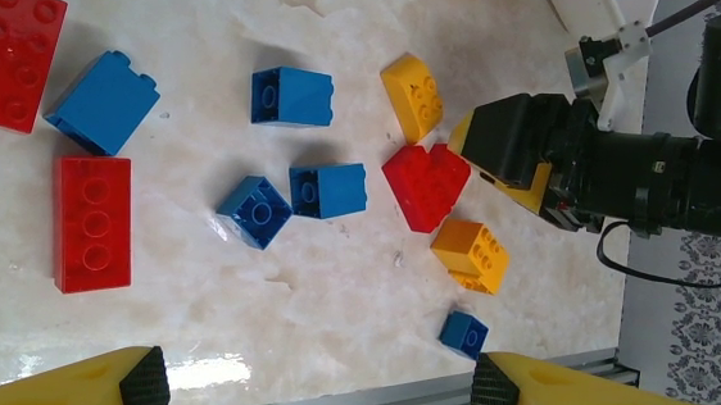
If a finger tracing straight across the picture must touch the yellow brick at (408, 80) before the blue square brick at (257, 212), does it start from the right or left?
right
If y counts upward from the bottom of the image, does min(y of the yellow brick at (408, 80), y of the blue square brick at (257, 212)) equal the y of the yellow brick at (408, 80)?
no
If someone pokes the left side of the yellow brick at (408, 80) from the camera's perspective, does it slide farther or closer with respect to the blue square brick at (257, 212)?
farther
